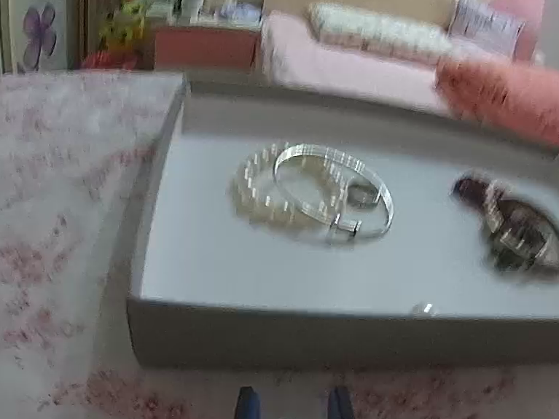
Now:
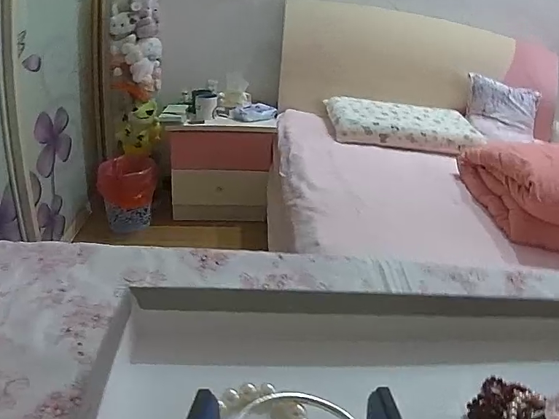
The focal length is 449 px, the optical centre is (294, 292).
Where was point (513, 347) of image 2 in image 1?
[487, 164]
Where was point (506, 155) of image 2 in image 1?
[484, 70]
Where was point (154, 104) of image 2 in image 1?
[140, 2]
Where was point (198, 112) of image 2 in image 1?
[184, 11]
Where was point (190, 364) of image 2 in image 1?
[233, 138]
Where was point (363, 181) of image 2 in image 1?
[344, 80]
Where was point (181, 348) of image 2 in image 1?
[225, 126]
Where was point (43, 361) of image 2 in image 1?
[101, 137]
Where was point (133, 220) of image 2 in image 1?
hidden
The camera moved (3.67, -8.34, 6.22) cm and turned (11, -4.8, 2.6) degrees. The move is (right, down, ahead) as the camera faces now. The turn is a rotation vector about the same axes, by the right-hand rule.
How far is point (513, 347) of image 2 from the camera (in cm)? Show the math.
Match in image 1: (487, 164)
Lens distortion: too large to triangulate
Estimated depth: about 26.7 cm
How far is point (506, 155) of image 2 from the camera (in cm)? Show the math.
Match in image 1: (484, 70)
Lens distortion: too large to triangulate
Estimated depth: about 118.9 cm
